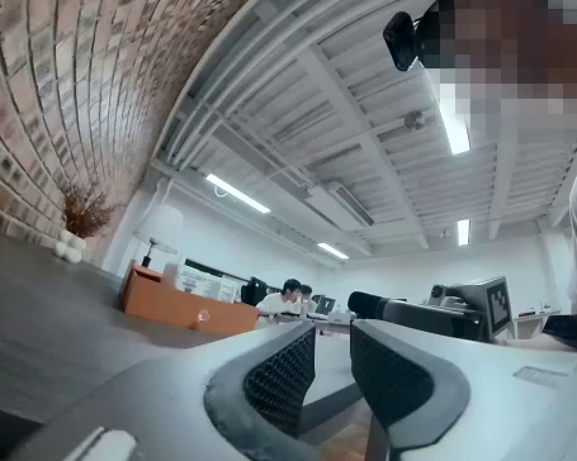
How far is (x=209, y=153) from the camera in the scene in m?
3.28

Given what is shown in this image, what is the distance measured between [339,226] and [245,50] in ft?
11.57

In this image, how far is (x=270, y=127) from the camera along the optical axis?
2.48 meters

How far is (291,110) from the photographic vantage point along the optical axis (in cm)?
216.4

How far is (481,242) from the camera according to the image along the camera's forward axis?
3.02m

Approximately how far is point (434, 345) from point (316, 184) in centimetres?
323.3

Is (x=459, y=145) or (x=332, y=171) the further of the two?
(x=332, y=171)

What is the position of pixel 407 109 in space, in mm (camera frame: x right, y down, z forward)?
(1306, -1396, 1655)

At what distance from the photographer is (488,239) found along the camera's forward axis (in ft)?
9.40

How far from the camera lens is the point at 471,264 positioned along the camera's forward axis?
3062 millimetres

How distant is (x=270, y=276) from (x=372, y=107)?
176.97 inches

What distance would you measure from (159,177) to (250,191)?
6.054ft

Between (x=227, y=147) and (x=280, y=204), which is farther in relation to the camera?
(x=280, y=204)

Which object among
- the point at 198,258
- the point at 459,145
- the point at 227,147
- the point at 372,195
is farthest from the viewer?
the point at 198,258

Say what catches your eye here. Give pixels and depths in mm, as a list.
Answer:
- box (178, 307): 270 mm

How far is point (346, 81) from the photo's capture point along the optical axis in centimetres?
162.7

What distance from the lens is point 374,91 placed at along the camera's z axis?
1.61 metres

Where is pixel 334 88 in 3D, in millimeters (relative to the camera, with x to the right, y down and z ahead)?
(396, -1407, 1556)
